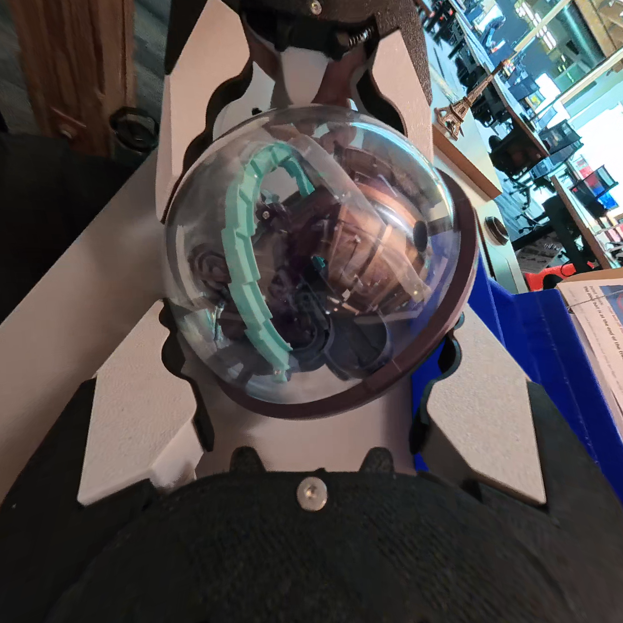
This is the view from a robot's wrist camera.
- pixel (x=457, y=40) distance to camera (cm): 403
- farther from lens, pixel (x=377, y=6) or pixel (x=479, y=21): pixel (x=479, y=21)
- nearer the camera, pixel (x=180, y=336) or pixel (x=117, y=410): pixel (x=117, y=410)
- pixel (x=84, y=290) depth estimate (cm): 16
- lens-to-pixel (x=515, y=339) distance (cm): 39
- pixel (x=377, y=6) to pixel (x=479, y=21) dist (cm): 665
